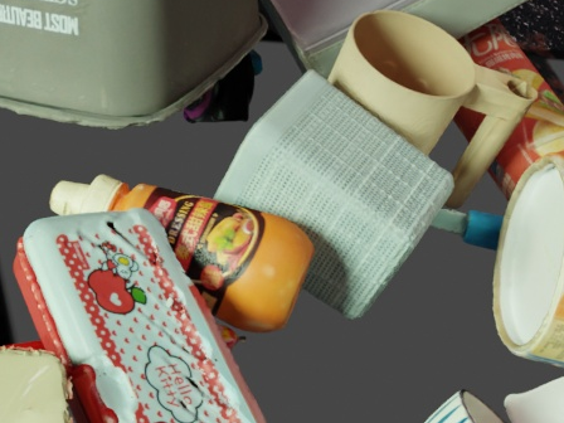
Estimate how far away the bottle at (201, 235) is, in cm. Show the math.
Opposite edges: (48, 203), (308, 273)
True size ≈ 15.0 cm
Size in pixels = √((308 - 48)² + (273 - 203)²) = 269 px
Focal length ≈ 1160 px
Distance from the camera = focal length × true size / size in pixels = 1160 × 15.0 / 269 = 64.7 cm
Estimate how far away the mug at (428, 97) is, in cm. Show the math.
Opposite edges: (342, 41), (503, 147)
True size ≈ 12.4 cm
Size in pixels = √((503 - 342)² + (147 - 41)²) = 193 px
Distance from the camera = focal length × true size / size in pixels = 1160 × 12.4 / 193 = 74.5 cm
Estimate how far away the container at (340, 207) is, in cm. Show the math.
Opposite edges: (245, 135), (409, 256)
True size ≈ 12.1 cm
Size in pixels = √((409 - 245)² + (256 - 135)²) = 204 px
Distance from the camera = focal length × true size / size in pixels = 1160 × 12.1 / 204 = 68.8 cm
